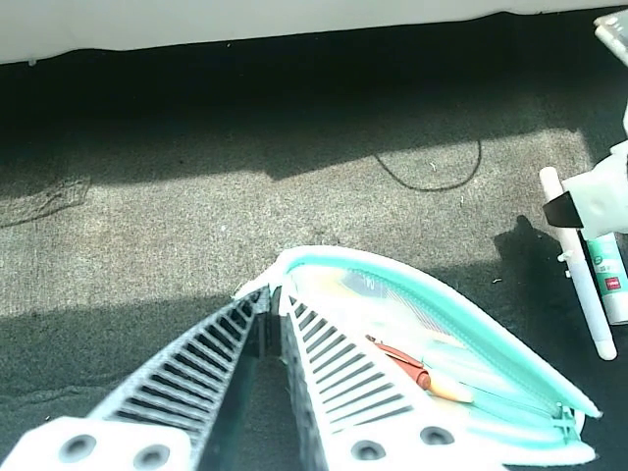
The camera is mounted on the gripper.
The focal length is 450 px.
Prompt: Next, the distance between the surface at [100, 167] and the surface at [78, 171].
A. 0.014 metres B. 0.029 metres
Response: A.

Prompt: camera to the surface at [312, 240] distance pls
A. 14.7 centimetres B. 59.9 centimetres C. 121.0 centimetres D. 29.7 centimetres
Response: D.

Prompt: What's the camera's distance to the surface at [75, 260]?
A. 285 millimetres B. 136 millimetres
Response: A.

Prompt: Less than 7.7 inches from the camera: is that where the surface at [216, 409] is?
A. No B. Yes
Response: B.

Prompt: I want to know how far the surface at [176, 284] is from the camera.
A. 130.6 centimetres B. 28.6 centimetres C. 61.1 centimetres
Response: B.

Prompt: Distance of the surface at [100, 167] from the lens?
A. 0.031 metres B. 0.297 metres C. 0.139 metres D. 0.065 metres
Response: B.

